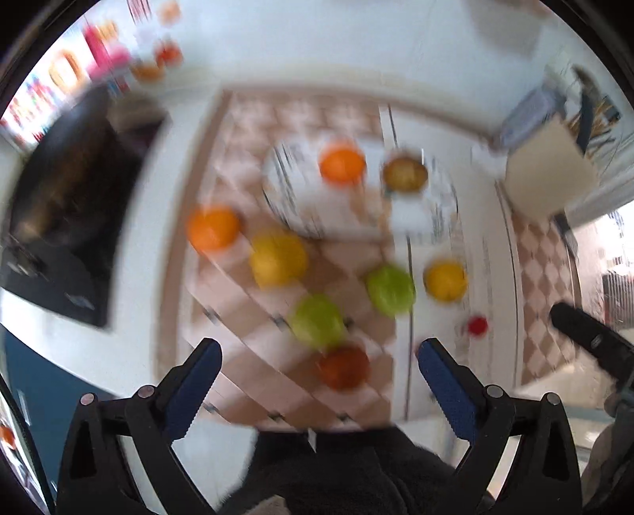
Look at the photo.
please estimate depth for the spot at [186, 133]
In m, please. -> Roughly 0.334 m.
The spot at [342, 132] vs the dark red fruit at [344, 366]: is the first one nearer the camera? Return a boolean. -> False
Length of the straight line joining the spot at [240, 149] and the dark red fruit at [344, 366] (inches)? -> Estimated: 13.2 in.
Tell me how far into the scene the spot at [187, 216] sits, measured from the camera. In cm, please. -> 29.8 cm or so.
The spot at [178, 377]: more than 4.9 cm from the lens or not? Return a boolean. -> True
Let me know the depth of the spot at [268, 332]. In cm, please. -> I'd say 27.4 cm.
